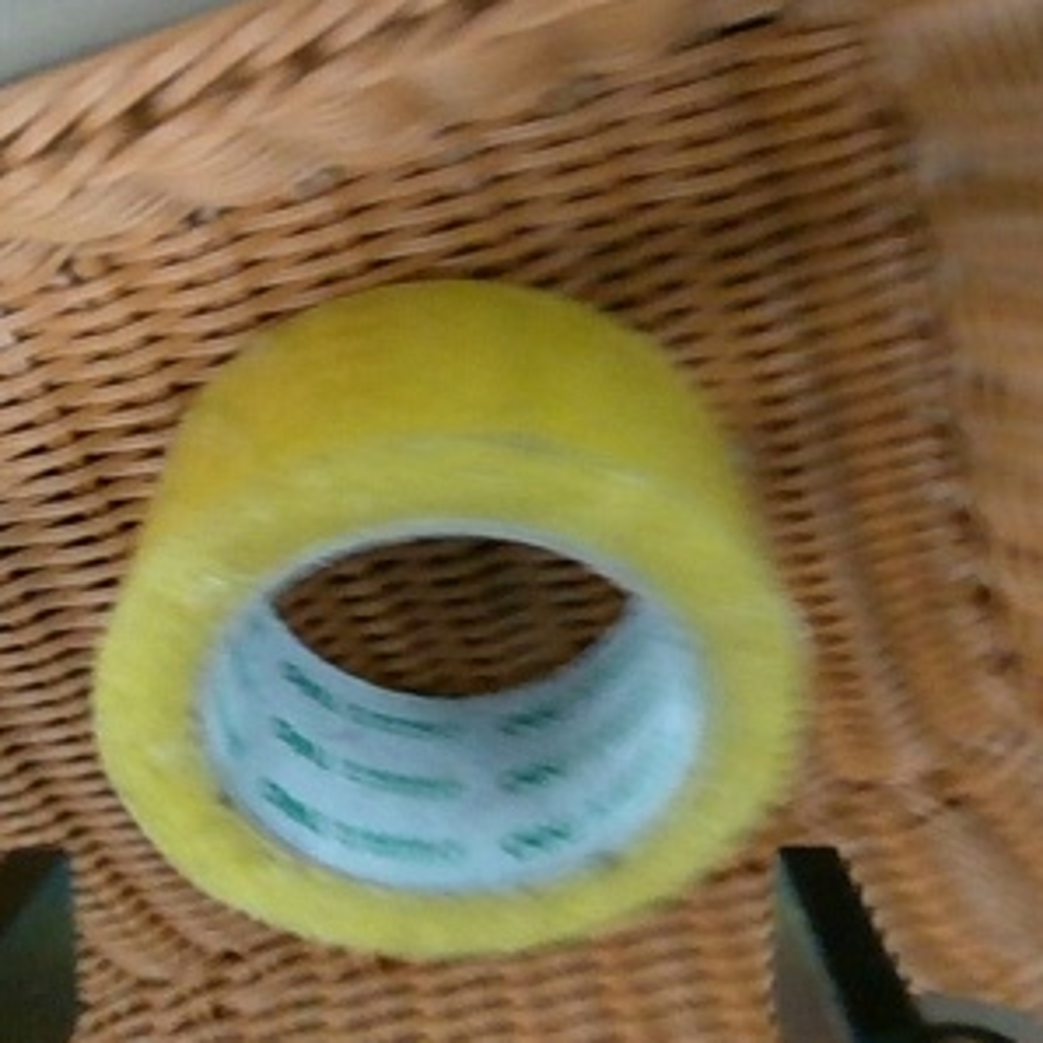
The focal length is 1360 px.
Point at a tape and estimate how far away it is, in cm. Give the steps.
Location: (386, 820)
Edges: (367, 945), (580, 304)
Apparent span = √((580 - 367)² + (945 - 304)²) = 675 px
Physical span ≈ 11.8 cm
Depth = focal length · physical span / apparent span = 1360 · 11.8 / 675 = 23.8 cm
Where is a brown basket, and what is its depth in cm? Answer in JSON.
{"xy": [876, 92], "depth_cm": 23.2}
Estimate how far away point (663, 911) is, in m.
0.297
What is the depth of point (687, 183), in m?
0.237
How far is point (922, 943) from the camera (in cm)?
27.8
